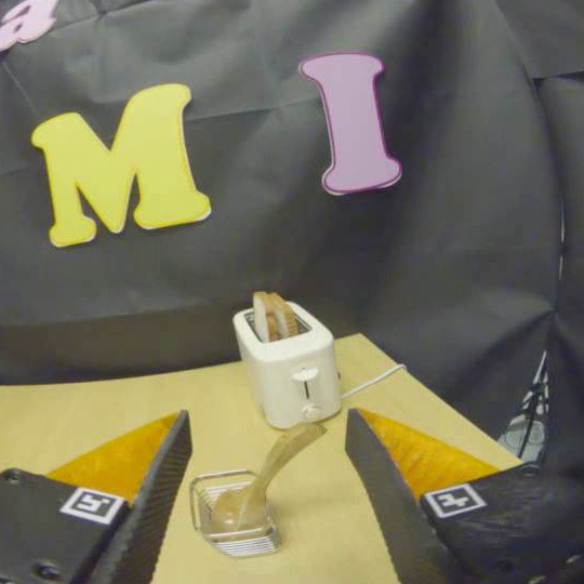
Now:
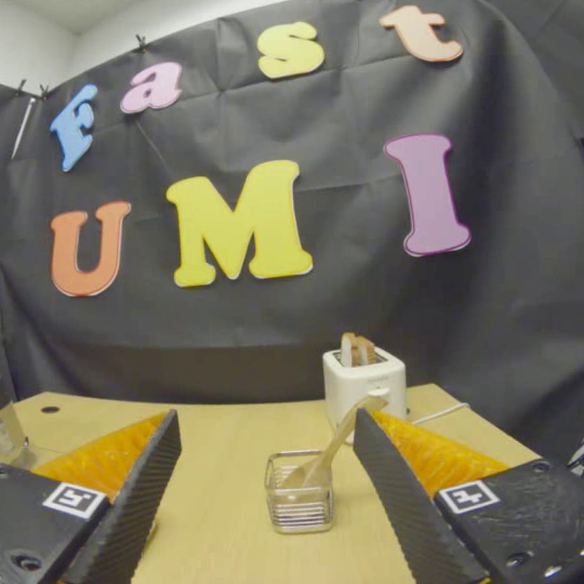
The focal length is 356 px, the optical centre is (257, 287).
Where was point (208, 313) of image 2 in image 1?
[94, 276]
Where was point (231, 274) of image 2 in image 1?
[114, 226]
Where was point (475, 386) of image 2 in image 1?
[406, 337]
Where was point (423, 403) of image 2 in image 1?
[355, 366]
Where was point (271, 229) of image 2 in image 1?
[158, 168]
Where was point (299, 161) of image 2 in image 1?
[190, 84]
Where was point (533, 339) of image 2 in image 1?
[470, 287]
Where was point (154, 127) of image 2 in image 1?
[20, 63]
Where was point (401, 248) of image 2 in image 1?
[319, 185]
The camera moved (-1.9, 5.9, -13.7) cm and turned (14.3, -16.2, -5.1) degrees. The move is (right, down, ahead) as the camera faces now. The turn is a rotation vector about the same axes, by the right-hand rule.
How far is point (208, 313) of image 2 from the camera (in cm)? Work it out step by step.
Match in image 1: (94, 276)
Lens distortion: too large to triangulate
Depth by eye ≈ 86.8 cm
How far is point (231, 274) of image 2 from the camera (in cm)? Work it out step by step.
Match in image 1: (114, 226)
Lens distortion: too large to triangulate
Depth by eye ≈ 85.6 cm
